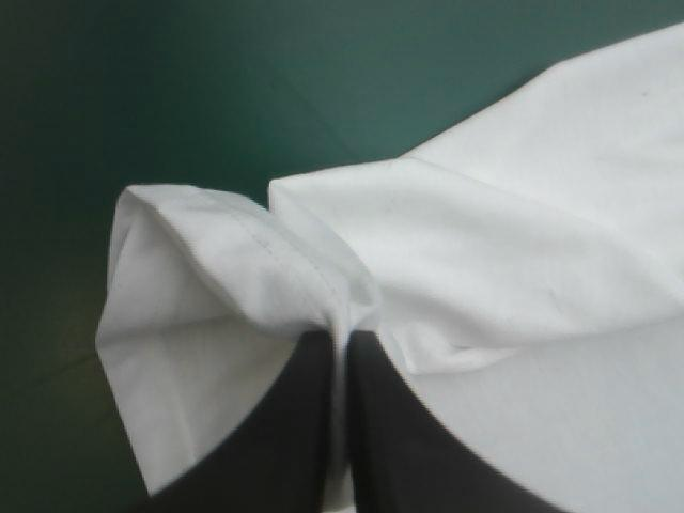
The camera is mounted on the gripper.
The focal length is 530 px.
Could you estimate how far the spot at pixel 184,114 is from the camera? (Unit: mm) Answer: 196
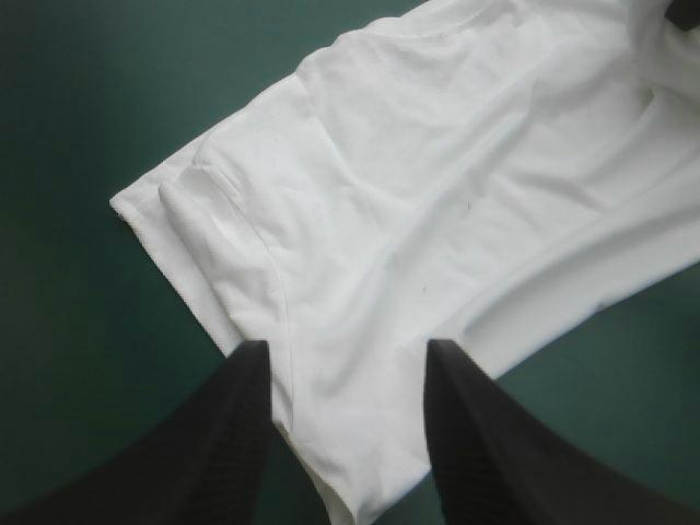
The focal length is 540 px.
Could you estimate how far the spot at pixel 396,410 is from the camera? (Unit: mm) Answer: 355
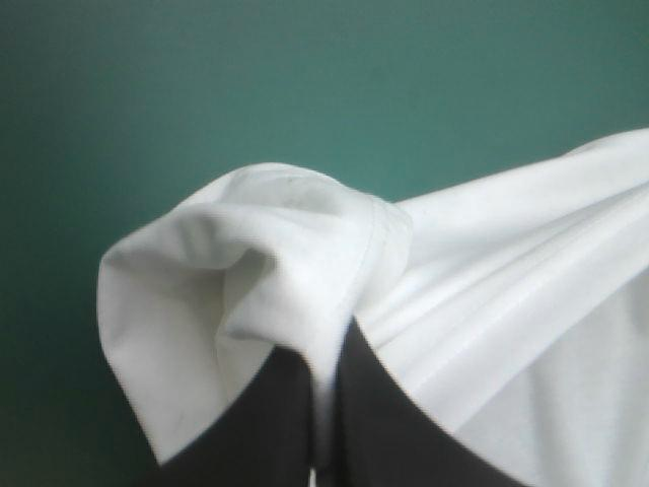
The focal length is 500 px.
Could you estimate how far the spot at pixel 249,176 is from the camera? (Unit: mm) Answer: 232
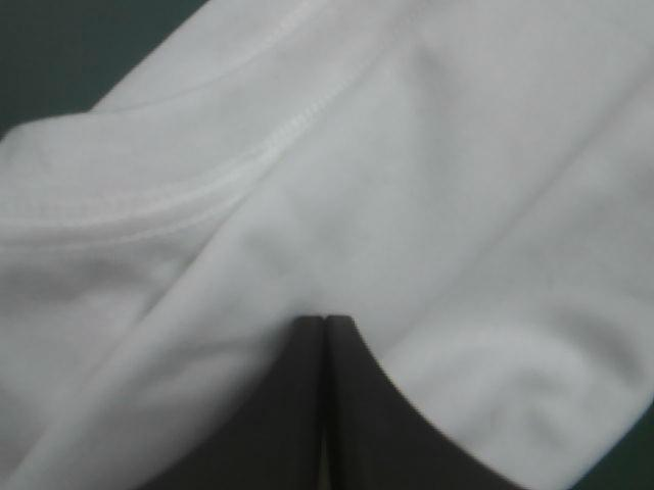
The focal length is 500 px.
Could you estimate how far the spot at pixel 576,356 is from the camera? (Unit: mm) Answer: 150
